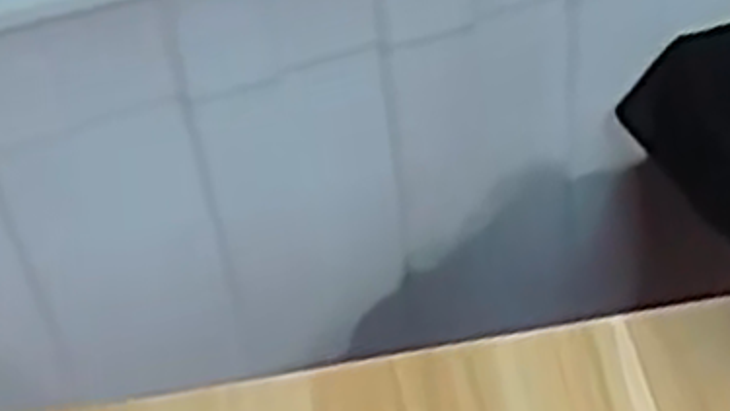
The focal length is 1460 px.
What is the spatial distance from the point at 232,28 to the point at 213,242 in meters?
0.237

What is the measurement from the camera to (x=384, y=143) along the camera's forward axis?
3.669ft

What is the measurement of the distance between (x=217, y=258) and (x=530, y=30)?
304mm

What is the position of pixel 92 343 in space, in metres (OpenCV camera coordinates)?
(-0.218, 0.111, 1.174)

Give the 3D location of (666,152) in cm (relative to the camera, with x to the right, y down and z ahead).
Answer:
(24.6, -4.3, 119.5)

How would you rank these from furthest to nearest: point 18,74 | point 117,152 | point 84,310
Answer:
point 84,310
point 117,152
point 18,74

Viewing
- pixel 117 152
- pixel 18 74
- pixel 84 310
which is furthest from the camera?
pixel 84 310

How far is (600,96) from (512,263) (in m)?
0.174

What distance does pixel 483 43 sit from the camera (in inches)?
42.14

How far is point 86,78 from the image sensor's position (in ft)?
3.148

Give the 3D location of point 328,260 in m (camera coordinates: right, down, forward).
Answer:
(-0.030, 0.044, 1.191)

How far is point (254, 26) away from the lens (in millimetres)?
966

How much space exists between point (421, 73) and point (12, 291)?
1.152 feet

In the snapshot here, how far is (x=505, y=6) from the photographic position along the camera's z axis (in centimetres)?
105.1

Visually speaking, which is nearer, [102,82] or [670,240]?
[102,82]

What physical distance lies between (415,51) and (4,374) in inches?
16.49

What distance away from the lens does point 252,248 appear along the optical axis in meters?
1.161

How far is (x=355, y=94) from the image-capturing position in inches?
41.99

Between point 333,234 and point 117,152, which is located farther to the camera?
point 333,234

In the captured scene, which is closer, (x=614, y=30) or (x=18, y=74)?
(x=18, y=74)

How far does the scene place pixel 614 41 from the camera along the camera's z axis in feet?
3.677

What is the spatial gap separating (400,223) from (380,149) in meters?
0.086

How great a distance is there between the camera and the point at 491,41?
3.522ft
